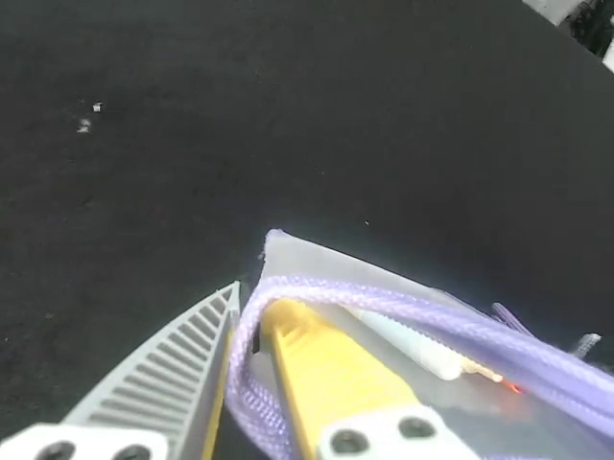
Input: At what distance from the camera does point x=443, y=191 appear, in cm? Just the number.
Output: 32.2
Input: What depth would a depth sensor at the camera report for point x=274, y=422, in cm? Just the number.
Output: 10.7
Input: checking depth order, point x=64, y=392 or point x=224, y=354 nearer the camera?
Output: point x=224, y=354
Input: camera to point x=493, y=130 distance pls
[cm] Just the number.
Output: 33.2
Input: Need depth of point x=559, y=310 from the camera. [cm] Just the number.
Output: 33.4
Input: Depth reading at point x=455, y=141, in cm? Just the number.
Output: 32.6
